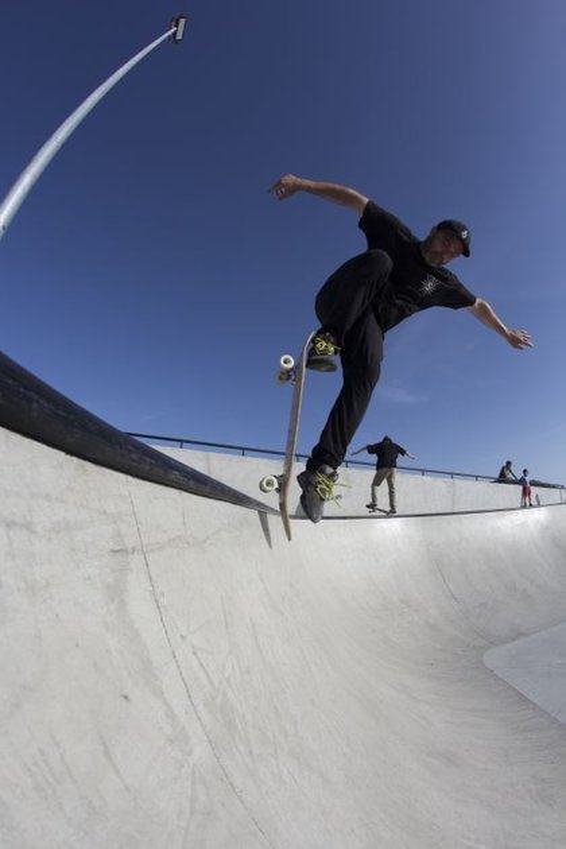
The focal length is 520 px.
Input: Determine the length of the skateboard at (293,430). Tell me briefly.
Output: Around 2.5 feet long.
